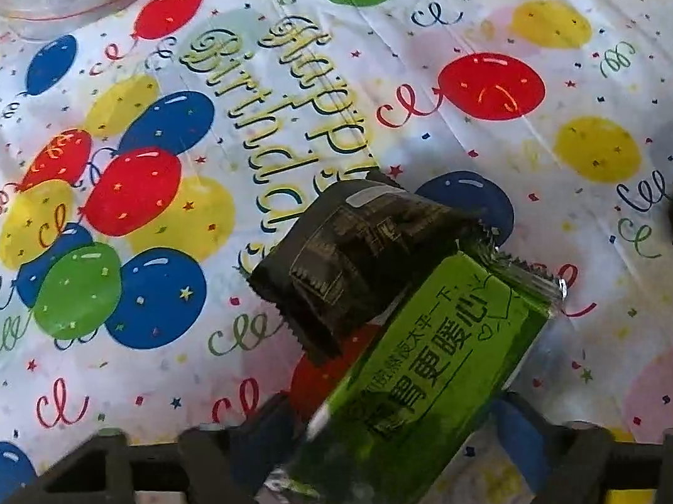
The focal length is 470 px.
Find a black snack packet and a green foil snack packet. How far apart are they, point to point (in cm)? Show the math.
Black snack packet: at (347, 257), depth ~ 13.9 cm
Green foil snack packet: at (432, 369), depth ~ 14.5 cm
Gap across the image ~ 4.3 cm
Depth gap = 14.5 - 13.9 = 0.6 cm
Distance = sqrt(gap across the image**2 + depth gap**2) = sqrt(4.3**2 + 0.6**2) = 4.3 cm
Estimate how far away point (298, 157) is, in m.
0.19
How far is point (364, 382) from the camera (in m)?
0.14
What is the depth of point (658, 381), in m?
0.16
